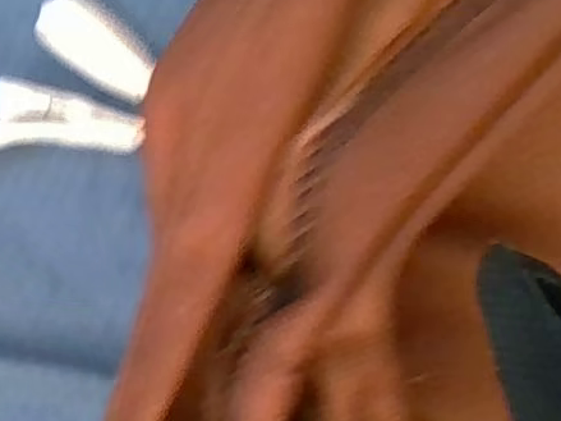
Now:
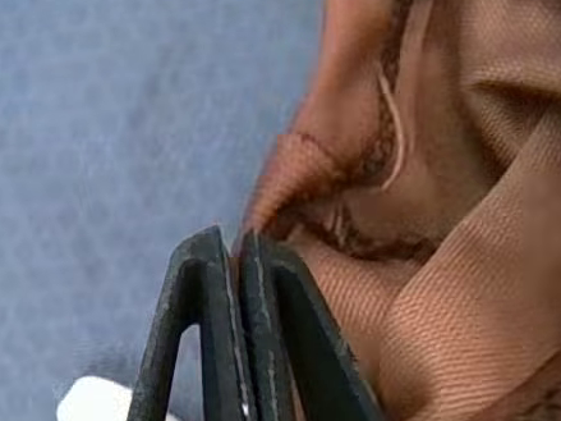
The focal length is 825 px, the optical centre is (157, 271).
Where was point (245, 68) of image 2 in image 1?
out of view
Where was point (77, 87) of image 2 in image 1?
out of view
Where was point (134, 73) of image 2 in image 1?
out of view
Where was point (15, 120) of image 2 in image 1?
out of view
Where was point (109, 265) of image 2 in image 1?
out of view
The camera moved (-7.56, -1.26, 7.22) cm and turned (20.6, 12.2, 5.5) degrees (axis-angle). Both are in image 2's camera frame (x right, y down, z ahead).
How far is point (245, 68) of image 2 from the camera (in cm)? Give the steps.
Match in image 1: out of view, so can't triangulate
Depth ≈ 19.8 cm
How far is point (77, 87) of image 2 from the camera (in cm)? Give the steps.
Match in image 1: out of view, so can't triangulate
Depth ≈ 20.6 cm
